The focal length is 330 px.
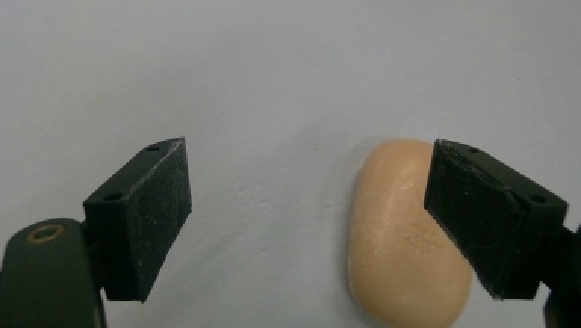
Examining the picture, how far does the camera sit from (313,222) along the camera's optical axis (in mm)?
168

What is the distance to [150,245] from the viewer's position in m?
0.080

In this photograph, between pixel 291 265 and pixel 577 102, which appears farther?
pixel 577 102

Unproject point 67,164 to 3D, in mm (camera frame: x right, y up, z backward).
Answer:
(-111, 0, -161)

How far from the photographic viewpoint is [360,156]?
18.5cm

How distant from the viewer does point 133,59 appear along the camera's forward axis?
18.9 cm

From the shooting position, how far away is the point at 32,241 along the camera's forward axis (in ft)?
0.216

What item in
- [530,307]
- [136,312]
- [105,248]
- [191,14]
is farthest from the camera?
[191,14]

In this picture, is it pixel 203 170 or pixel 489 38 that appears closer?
pixel 203 170

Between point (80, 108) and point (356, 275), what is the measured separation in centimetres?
16.4

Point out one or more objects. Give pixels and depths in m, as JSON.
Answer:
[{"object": "tan bun", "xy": [406, 238], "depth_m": 0.145}]

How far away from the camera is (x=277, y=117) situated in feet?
0.616

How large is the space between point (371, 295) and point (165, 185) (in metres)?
0.100

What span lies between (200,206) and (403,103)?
0.441 feet

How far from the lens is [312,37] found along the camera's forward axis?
213 millimetres

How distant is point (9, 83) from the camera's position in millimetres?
173

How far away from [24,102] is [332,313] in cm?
19.0

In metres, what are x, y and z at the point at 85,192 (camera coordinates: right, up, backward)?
(-0.099, -0.014, -0.157)
